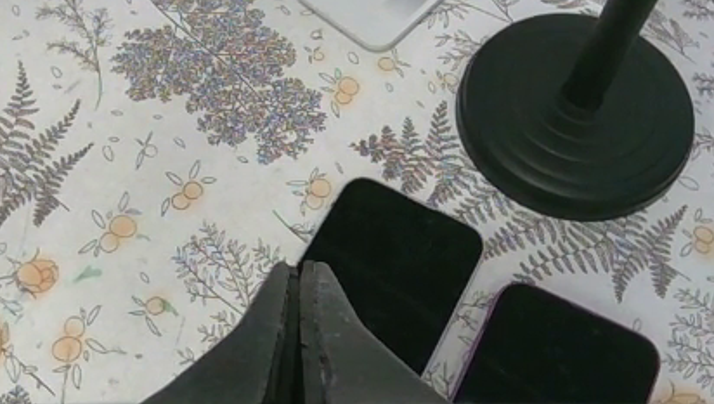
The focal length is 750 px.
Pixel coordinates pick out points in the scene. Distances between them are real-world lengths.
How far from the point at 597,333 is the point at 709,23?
0.195m

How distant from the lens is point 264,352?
9.6cm

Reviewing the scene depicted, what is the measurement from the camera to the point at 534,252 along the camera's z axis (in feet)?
1.143

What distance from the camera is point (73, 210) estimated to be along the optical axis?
1.143 ft

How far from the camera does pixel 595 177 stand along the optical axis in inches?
13.77

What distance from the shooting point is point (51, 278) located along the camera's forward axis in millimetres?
333

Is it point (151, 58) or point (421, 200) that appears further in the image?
point (151, 58)

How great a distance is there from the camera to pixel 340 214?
13.46 inches

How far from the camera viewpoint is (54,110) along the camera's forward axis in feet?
1.220

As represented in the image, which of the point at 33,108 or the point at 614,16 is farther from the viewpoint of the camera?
the point at 33,108

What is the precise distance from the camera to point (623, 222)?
14.03 inches

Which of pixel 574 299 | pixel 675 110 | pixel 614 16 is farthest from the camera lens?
pixel 675 110

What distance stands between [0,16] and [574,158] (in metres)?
0.311

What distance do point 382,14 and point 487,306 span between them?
16.3cm

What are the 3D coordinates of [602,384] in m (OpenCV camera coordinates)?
(0.099, 0.074, 0.313)

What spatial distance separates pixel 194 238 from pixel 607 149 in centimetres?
19.5

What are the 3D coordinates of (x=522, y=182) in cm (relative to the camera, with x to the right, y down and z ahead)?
(7.5, -0.9, 35.0)

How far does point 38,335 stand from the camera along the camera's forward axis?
0.321m

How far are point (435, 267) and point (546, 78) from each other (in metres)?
0.113

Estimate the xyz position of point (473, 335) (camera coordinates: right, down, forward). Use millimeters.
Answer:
(50, 58, 331)

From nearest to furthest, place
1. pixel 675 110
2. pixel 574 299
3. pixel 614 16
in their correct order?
pixel 614 16, pixel 574 299, pixel 675 110

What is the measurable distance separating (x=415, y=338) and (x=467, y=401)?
32 millimetres

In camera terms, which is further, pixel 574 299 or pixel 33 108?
pixel 33 108
